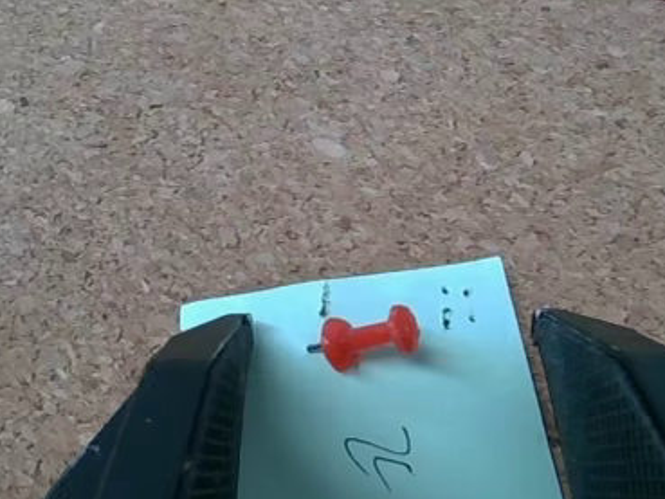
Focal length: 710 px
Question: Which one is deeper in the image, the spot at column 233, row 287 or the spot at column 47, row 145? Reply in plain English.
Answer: The spot at column 47, row 145 is further away.

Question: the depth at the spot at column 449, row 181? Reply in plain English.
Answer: Close to 12.3 cm.

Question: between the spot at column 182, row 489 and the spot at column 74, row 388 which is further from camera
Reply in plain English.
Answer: The spot at column 74, row 388 is more distant.

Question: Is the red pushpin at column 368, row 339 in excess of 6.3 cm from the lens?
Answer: Yep.

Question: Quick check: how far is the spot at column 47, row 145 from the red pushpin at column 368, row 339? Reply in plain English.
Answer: The distance is about 7.4 cm.

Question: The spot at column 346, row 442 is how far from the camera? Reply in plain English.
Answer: Its depth is about 9.9 cm.

